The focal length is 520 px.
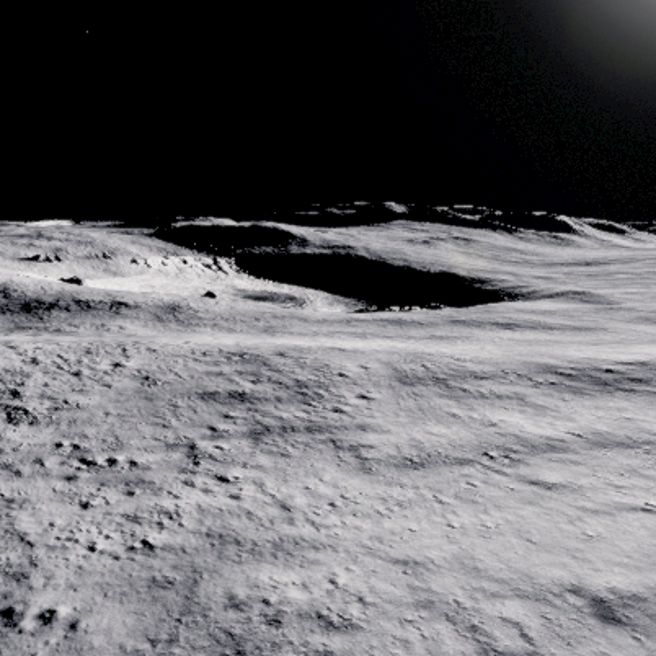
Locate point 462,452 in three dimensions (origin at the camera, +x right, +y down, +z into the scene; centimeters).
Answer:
(636, 593, 2341)

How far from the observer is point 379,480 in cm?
2083

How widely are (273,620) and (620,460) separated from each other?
16.4 m

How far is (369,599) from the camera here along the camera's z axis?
12694 millimetres

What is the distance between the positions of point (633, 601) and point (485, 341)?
52.0m

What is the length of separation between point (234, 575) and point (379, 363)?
29.1 meters

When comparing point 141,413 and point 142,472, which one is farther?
point 141,413

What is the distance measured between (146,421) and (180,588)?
1684 centimetres

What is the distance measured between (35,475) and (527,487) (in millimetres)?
20435

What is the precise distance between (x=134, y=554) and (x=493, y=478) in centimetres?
1301

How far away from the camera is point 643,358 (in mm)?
42116

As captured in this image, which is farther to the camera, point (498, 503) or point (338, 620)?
point (498, 503)

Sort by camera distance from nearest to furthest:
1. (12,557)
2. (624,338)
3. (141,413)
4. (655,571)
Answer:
(655,571) < (12,557) < (141,413) < (624,338)

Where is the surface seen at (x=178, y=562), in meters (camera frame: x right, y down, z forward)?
(-4.33, 7.06, 15.93)

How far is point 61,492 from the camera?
72.2 ft

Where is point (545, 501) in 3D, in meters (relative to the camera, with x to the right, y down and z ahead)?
(7.80, 6.27, 17.36)

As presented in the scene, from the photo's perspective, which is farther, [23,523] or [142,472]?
[142,472]

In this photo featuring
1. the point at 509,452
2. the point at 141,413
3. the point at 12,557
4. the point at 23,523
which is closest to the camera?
the point at 12,557

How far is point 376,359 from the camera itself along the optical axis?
44159mm

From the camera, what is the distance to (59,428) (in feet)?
96.7

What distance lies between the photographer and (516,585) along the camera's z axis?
12.5 m

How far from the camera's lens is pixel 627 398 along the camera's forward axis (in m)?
31.1

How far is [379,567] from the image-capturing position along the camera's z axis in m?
14.2
